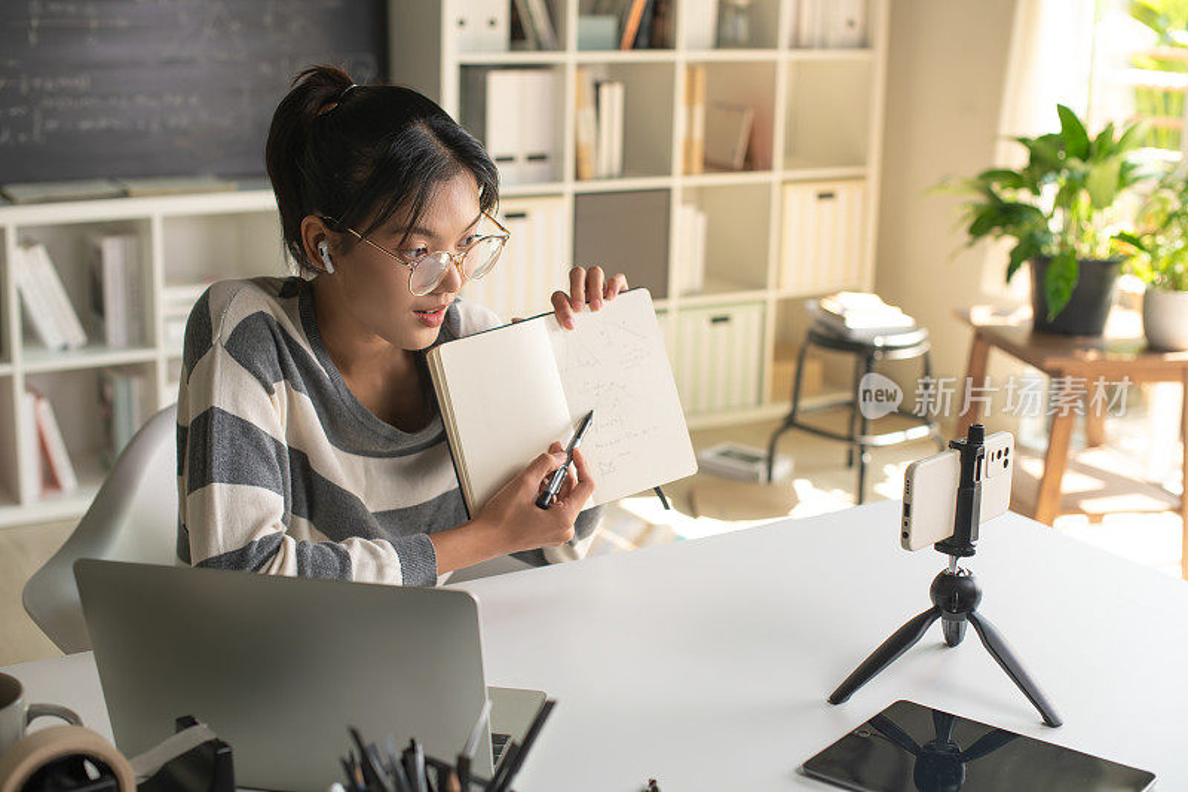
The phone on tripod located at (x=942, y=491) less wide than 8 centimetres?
Yep
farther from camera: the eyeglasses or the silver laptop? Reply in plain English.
It would be the eyeglasses.
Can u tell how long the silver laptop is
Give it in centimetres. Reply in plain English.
It comes to about 31 centimetres.
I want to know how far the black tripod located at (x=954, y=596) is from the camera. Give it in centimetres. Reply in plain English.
Depth: 158 centimetres.
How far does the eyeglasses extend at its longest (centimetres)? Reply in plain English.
I'd guess 16 centimetres.
